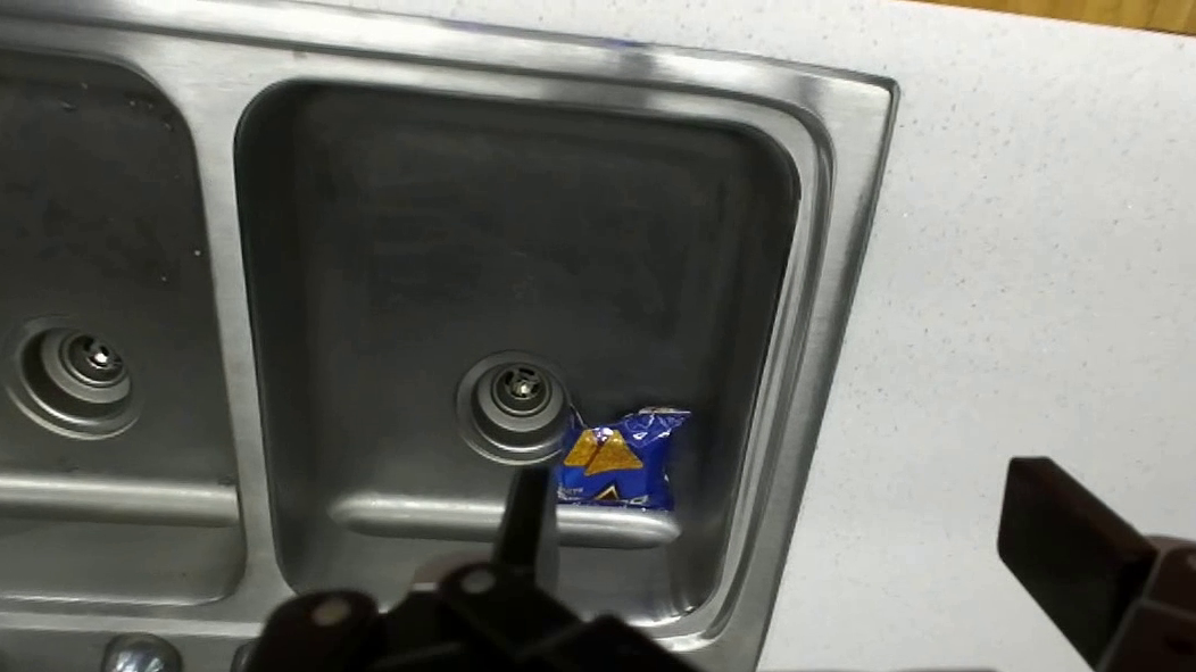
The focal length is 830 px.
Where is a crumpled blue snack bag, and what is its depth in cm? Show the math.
Location: (633, 474)
Edge pixels: (564, 452), (668, 459)
Apparent size = √((668 − 564)² + (459 − 452)²) = 104 px
Actual size ≈ 9.0 cm
Distance = focal length × actual size ÷ apparent size = 830 × 9.0 ÷ 104 = 71.8 cm
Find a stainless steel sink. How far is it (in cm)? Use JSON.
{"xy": [215, 159], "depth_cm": 50.7}
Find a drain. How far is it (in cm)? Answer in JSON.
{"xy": [513, 407], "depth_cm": 79.0}
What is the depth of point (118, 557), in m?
0.704
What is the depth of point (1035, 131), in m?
0.527
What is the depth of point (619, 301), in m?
0.703
